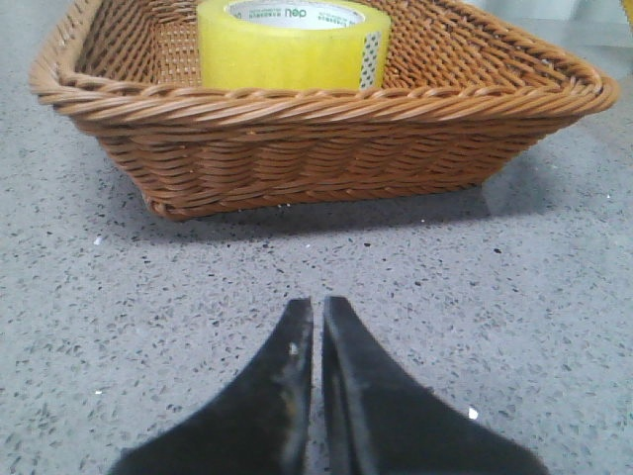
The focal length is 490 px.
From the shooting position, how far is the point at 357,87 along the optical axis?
273mm

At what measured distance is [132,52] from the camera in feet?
1.010

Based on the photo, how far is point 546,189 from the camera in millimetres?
281

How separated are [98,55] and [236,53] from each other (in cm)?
6.7

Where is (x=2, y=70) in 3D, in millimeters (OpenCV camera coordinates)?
(-229, -107, 357)

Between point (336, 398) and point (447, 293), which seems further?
point (447, 293)

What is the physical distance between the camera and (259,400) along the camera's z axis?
69mm

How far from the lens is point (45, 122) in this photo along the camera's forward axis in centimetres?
29.8

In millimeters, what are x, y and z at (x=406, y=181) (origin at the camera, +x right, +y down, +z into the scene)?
(46, -19, 250)

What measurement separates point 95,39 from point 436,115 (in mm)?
172

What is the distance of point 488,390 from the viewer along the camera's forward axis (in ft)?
0.552

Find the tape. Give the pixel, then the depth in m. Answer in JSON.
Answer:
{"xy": [293, 45], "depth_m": 0.251}

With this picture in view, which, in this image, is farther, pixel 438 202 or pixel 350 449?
pixel 438 202

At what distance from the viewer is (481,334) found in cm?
18.8

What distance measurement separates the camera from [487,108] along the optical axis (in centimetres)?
19.8

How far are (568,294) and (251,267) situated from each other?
136 millimetres

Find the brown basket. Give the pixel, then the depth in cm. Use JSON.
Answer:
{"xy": [326, 148], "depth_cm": 21.0}

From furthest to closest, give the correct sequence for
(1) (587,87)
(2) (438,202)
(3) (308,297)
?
1. (2) (438,202)
2. (1) (587,87)
3. (3) (308,297)

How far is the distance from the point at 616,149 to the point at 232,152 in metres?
0.267
